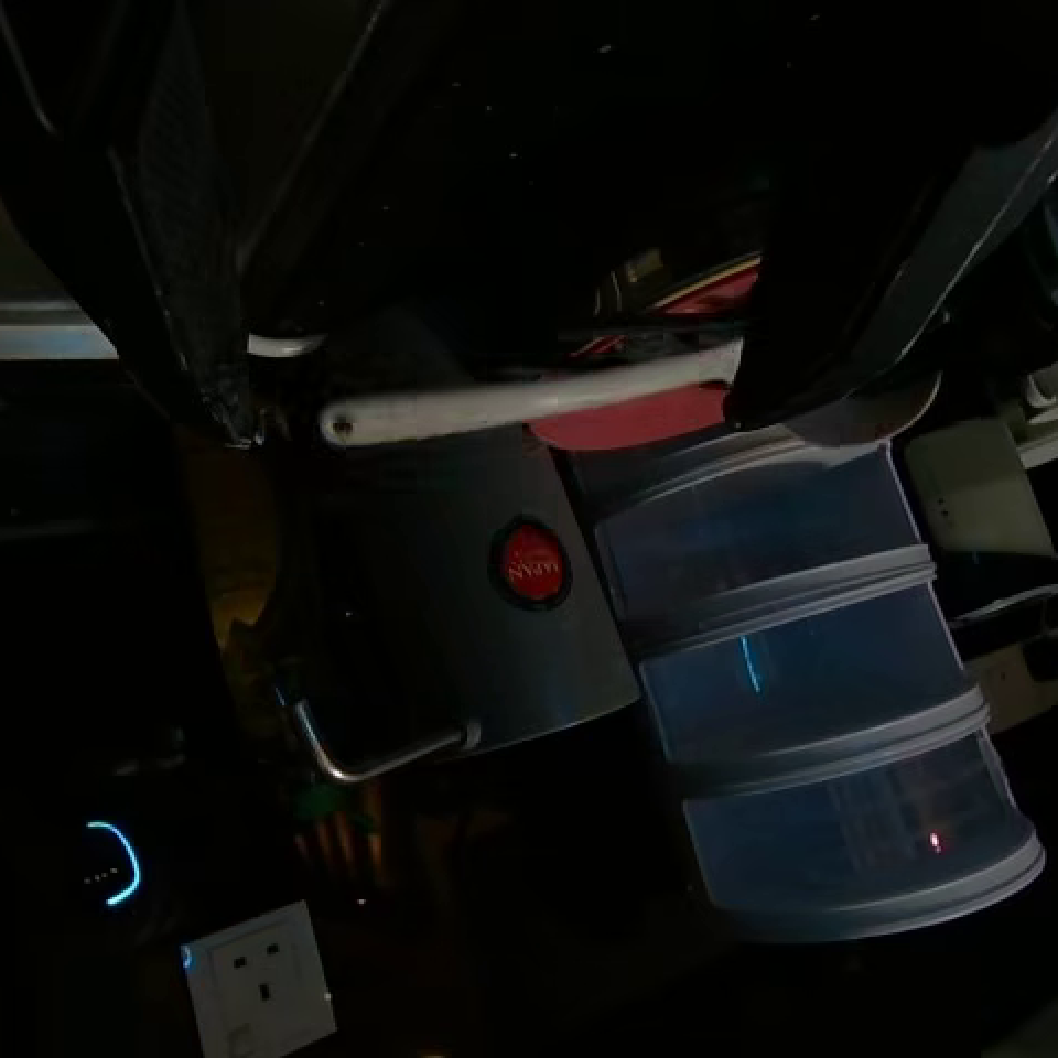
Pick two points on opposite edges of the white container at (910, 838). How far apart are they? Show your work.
Physical size ≈ 19.7 cm
Edges: (706, 886), (1022, 813)
Size in pixels = √((1022 - 706)² + (886 - 813)²) = 324 px
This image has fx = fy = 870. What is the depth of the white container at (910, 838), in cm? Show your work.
Distance from the camera = focal length · physical size / size in pixels = 870 · 19.7 / 324 = 52.9 cm
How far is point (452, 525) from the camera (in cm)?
44.1
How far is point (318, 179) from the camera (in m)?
0.390
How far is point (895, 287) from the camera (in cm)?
7.5
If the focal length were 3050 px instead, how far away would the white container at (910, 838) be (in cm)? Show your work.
Distance from the camera = focal length · physical size / size in pixels = 3050 · 19.7 / 324 = 185.4 cm
